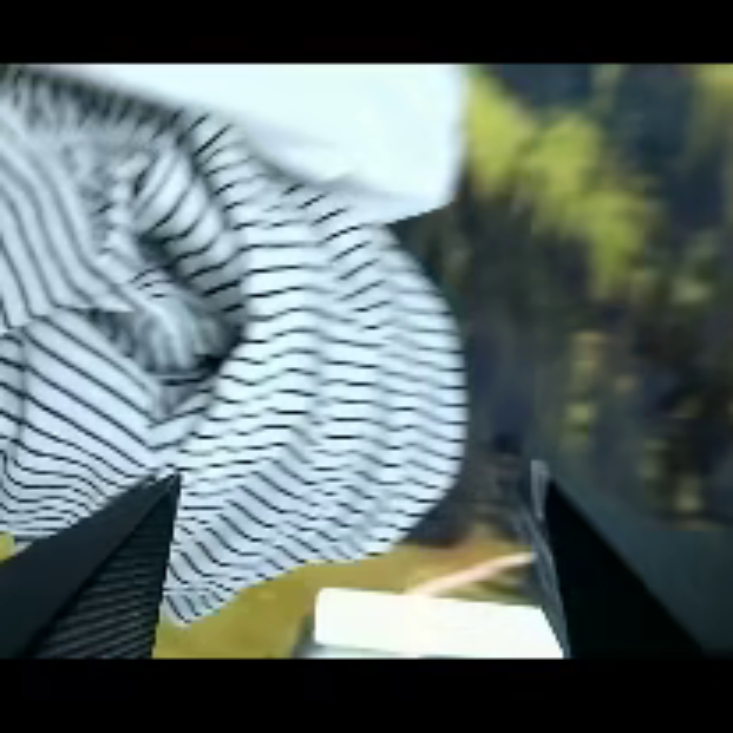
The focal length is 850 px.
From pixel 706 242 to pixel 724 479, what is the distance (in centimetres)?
8.7

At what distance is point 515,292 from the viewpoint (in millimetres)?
287

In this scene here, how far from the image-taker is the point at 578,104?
0.271m

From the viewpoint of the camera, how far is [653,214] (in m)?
0.283

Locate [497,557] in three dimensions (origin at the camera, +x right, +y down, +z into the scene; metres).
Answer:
(0.048, 0.070, 0.311)

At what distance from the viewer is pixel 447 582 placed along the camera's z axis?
1.022 ft

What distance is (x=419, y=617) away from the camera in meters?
0.310

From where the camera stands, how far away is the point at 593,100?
271 mm

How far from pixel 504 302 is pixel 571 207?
0.123ft

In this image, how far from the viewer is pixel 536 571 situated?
0.314 m

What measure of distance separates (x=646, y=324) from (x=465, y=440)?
7.3cm

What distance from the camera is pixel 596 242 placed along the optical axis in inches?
11.20

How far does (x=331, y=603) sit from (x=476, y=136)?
6.67 inches

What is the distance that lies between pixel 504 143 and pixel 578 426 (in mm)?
101

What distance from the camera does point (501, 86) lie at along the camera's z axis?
0.268m

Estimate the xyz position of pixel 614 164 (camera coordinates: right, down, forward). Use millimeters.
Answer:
(80, -65, 278)

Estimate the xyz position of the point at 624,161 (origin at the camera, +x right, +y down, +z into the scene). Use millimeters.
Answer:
(83, -66, 278)

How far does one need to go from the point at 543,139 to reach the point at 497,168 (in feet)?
0.055
